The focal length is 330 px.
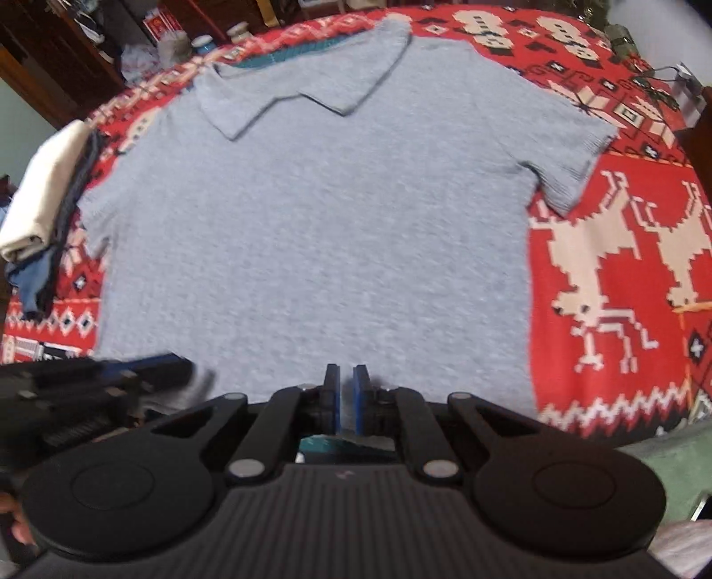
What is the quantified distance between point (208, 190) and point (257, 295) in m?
0.126

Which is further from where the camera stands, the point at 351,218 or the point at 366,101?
the point at 366,101

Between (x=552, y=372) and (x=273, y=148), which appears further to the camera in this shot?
(x=273, y=148)

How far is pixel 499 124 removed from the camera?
0.228 m

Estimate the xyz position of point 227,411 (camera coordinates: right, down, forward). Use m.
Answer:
(-0.030, 0.031, 0.077)

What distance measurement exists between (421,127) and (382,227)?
103 mm

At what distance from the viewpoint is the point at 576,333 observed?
17.1 cm

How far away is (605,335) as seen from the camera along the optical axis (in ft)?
0.537

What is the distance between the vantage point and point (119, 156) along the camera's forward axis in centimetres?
36.3

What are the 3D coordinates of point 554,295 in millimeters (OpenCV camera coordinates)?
(136, 2, 182)

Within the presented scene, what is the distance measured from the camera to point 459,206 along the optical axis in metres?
0.215

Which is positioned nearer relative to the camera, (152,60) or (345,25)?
(345,25)

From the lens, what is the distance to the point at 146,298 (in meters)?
0.254

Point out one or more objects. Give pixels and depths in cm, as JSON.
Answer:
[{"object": "grey polo shirt", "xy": [312, 223], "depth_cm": 23.6}, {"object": "red patterned cloth", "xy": [623, 267], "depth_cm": 17.3}]

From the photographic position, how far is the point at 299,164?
0.260 m

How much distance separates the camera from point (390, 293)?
20.5 cm

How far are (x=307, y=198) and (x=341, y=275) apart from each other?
0.071 m
